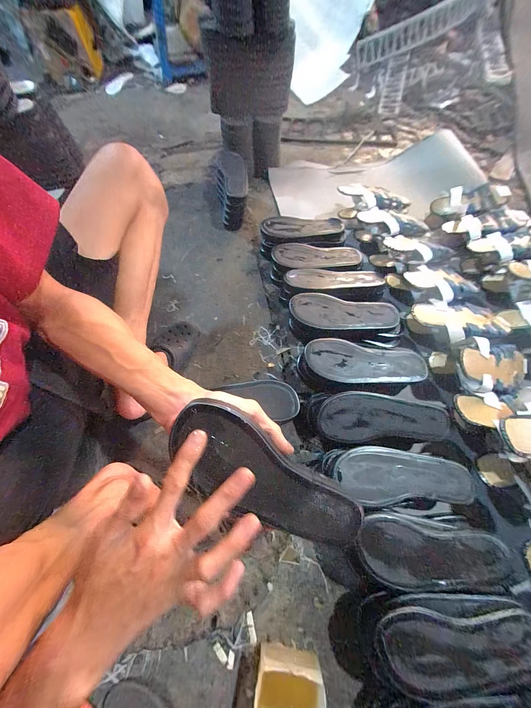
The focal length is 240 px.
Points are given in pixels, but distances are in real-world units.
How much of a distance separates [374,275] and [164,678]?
0.866m

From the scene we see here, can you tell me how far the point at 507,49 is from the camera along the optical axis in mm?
1013

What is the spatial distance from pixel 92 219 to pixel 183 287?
29.3cm

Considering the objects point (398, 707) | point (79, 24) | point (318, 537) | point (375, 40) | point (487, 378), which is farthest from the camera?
point (79, 24)

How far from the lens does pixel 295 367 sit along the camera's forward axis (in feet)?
1.843

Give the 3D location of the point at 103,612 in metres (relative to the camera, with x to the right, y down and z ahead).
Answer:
(-0.133, 0.212, 0.195)

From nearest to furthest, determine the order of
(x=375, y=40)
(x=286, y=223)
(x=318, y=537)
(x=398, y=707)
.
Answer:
(x=318, y=537) < (x=398, y=707) < (x=286, y=223) < (x=375, y=40)

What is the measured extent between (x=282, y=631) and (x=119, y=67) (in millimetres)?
2588

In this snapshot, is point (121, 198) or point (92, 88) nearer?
point (121, 198)

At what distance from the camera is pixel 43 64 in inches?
53.97

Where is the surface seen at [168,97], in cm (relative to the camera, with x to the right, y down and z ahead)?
(-52.3, -138.4, 128.0)

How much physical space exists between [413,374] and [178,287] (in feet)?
2.096

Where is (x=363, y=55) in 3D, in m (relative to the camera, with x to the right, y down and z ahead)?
(0.438, -1.331, 1.059)

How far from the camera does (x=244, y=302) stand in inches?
26.12

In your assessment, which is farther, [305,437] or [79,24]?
[79,24]

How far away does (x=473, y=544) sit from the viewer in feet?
1.207

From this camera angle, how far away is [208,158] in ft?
3.219

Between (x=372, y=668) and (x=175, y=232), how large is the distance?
1068mm

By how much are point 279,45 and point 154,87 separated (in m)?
1.164

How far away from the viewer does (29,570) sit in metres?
0.211

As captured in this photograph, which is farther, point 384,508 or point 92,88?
point 92,88

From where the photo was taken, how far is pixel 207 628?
38.6 centimetres

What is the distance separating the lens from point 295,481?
0.840 feet
